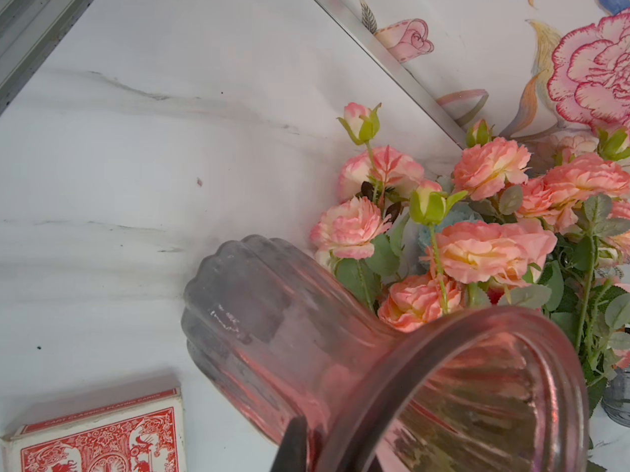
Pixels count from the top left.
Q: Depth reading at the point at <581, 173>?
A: 305 mm
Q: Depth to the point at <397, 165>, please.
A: 275 mm
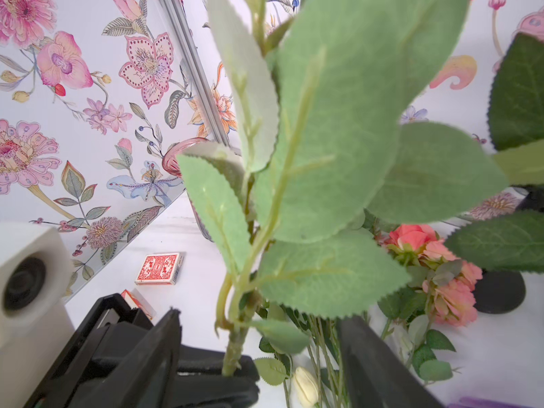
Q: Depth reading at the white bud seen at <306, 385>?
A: 324 mm
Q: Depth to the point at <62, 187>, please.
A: 496 mm
